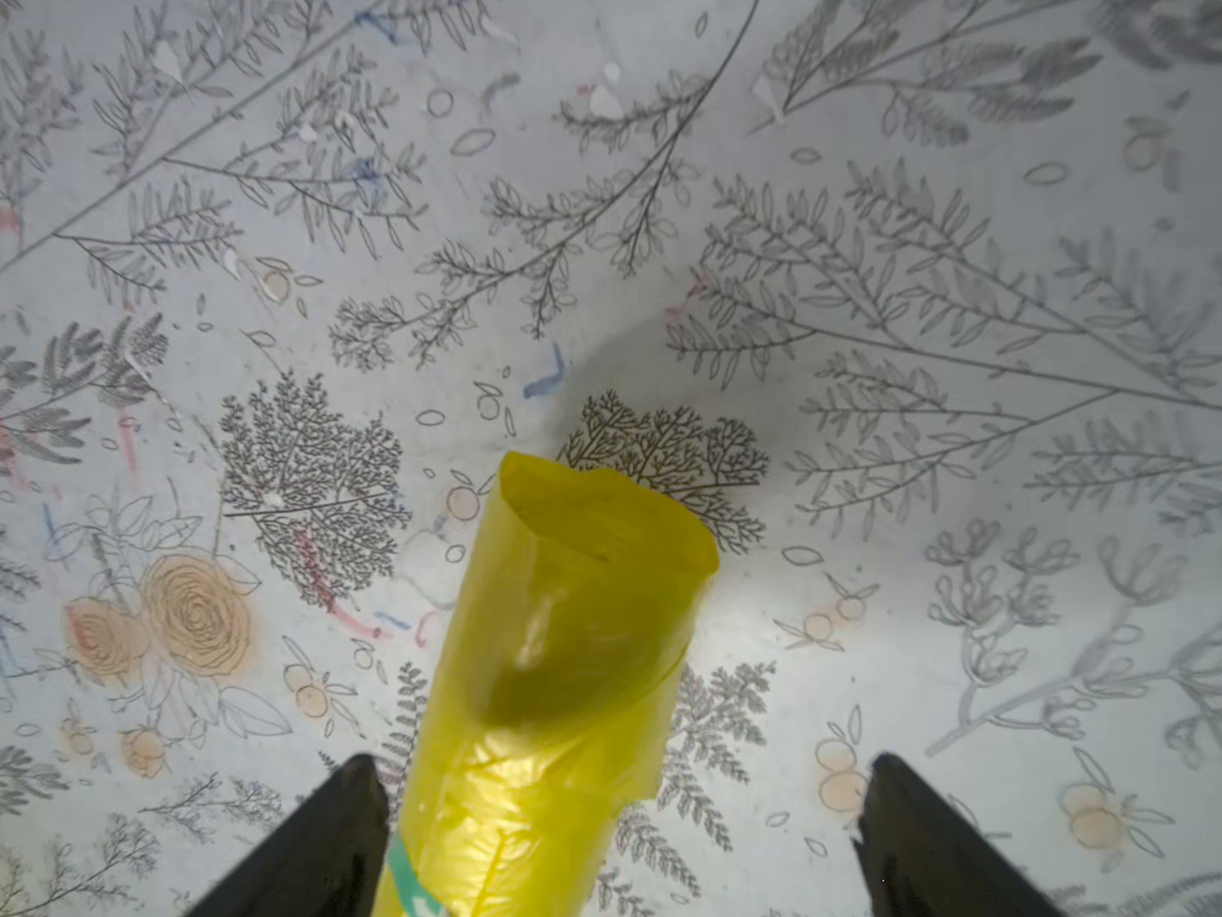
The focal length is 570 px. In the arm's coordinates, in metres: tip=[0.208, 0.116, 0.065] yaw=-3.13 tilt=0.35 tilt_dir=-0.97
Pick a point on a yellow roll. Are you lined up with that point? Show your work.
Yellow roll: at (566, 656)
Spot straight below the gripper: (643, 726)
Offset right in the picture ≈ -0.013 m
Offset up in the picture ≈ 0.017 m
Picture right, in the arm's axes = (cos(yaw), sin(yaw)) = (cos(-3.13), sin(-3.13)) = (-1.000, -0.012)
Picture up, in the arm's axes = (-sin(yaw), cos(yaw)) = (0.012, -1.000)
Move = offset right × picture right + offset up × picture up = -0.013 × (-1.000, -0.012) + 0.017 × (0.012, -1.000) = (0.013, -0.017) m
New position = tip + move = (0.208, 0.116) + (0.013, -0.017) = (0.221, 0.099) m
Length of the move = √(0.013² + (-0.017)²) = 0.021 m
Lined up (within 0.02 m)? 0.021 ≥ 0.02, so no
